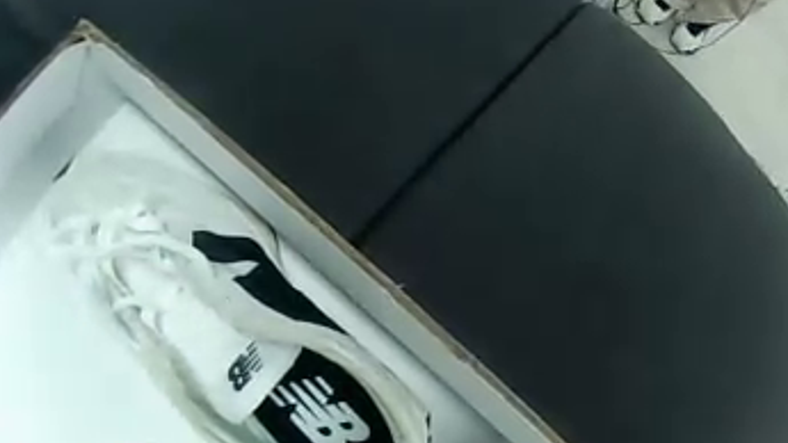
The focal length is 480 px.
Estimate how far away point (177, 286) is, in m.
0.235
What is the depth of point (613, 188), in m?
0.323
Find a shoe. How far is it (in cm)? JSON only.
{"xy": [261, 368], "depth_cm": 22.4}
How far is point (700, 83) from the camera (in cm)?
113.9
